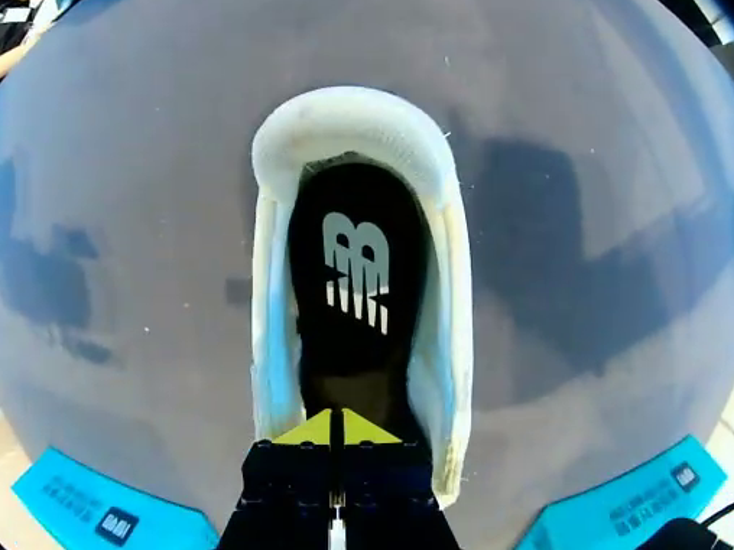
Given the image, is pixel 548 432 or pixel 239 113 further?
pixel 548 432

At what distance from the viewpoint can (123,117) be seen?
6.09 inches

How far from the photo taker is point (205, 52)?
14.8 centimetres

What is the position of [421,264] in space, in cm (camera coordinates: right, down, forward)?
(2.4, -0.5, 13.4)

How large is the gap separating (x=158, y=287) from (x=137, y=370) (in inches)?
3.40

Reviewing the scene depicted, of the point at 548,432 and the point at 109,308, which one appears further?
the point at 548,432

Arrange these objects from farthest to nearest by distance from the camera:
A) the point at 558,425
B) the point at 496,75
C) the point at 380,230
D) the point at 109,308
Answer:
the point at 558,425, the point at 109,308, the point at 496,75, the point at 380,230

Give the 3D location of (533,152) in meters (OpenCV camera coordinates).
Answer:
(0.107, -0.079, 0.163)

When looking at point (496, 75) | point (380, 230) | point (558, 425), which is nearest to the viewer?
point (380, 230)

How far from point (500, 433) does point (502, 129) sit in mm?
222

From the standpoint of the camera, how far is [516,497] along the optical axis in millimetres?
227

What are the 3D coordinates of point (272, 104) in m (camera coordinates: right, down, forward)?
(-0.055, -0.105, 0.159)

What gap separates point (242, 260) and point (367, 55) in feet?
0.50

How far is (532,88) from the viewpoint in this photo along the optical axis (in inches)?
6.05

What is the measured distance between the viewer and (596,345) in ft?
0.62

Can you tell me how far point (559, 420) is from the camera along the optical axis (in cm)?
20.5

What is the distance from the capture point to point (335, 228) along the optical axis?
0.13m

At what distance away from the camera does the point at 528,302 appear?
0.600 feet

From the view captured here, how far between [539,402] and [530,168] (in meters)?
0.17

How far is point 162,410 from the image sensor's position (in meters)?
0.21

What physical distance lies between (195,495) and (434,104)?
41.9 cm

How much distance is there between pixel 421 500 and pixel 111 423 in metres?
0.34

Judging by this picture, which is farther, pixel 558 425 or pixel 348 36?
pixel 558 425
